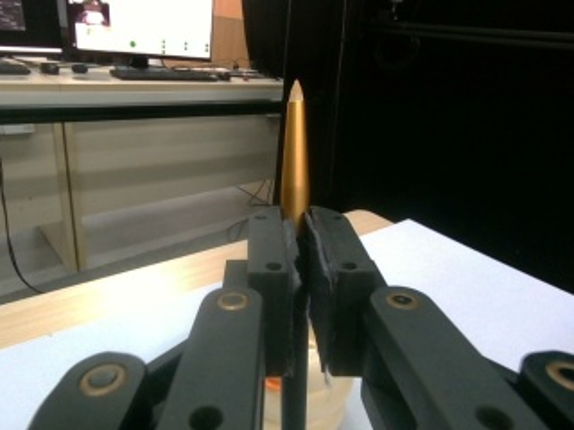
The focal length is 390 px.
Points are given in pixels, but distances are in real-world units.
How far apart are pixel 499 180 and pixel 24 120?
4.158 ft

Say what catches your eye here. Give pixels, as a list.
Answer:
- point (296, 92)

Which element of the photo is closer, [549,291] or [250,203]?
[549,291]

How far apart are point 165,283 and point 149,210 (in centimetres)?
155.0

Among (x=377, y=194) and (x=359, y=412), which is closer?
(x=359, y=412)

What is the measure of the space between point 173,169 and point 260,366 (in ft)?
5.43

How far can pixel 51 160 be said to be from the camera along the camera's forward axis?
49.71 inches

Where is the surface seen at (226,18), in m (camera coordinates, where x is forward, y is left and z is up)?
(2.087, 0.330, 1.066)

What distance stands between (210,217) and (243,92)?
0.74 metres

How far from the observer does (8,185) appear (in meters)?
1.20

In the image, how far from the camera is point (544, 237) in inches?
43.92

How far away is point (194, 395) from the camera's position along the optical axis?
0.164 ft

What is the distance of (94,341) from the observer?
13.97 inches

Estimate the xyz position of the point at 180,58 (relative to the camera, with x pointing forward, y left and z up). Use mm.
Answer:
(1708, 480, 703)

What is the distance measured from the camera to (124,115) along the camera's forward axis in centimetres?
99.9

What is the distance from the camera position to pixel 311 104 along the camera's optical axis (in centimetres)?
148.3

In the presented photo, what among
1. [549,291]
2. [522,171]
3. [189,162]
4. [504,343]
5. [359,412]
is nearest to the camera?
[359,412]

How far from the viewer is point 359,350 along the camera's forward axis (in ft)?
0.27
